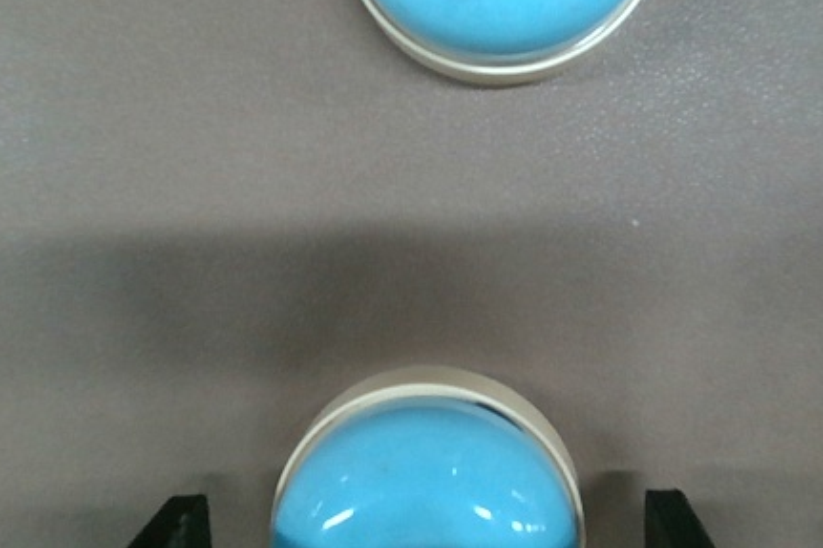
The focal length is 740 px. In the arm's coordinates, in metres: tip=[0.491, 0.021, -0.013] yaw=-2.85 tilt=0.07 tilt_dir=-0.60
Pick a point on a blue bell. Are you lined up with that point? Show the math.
Blue bell: pixel (428, 541)
Where the gripper would land: (427, 506)
Error right in the picture ≈ 0.004 m
Error up in the picture ≈ 0.012 m (as if seen from straight overhead; perspective puts the point's pixel below the landing spot)
Picture right, in the arm's axes = (cos(yaw), sin(yaw)) = (cos(-2.85), sin(-2.85)) = (-0.958, -0.287)
Picture up, in the arm's axes = (-sin(yaw), cos(yaw)) = (0.287, -0.958)
Move = error right × picture right + error up × picture up = 0.004 × (-0.958, -0.287) + 0.012 × (0.287, -0.958) = (0.000, -0.013) m
New position = tip + move = (0.491, 0.021) + (0.000, -0.013) = (0.491, 0.008) m
Distance to move = √(0.000² + (-0.013)²) = 0.013 m
Lined up (within 0.02 m)? 0.013 < 0.02, so yes
